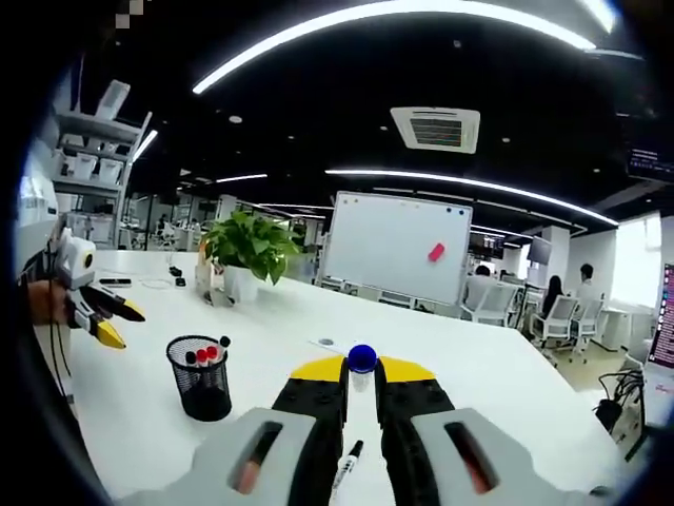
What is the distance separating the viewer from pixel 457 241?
1.25m

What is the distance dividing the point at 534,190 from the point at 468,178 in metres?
1.49

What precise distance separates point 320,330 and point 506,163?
3707 mm

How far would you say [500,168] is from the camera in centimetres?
291.3

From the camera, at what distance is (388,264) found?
1423 mm

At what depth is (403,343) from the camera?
25.18 inches

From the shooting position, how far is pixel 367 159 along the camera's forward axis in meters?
3.92

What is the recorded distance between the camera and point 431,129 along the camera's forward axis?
7.449ft

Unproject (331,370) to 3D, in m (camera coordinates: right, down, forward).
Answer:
(-0.010, 0.050, 0.089)

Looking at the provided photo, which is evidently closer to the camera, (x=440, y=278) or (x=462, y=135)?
(x=440, y=278)

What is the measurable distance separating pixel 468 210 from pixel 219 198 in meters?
5.44

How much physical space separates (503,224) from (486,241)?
2.52 meters

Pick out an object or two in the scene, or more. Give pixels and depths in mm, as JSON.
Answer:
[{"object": "blue-capped whiteboard marker", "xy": [361, 359], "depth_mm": 107}]

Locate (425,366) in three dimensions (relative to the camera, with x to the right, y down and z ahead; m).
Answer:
(0.185, 0.280, 0.496)

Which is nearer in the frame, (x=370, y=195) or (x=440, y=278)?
(x=440, y=278)

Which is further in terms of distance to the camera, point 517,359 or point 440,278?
point 440,278

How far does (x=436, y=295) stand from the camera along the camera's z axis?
1292 mm

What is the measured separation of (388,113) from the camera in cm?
240.1
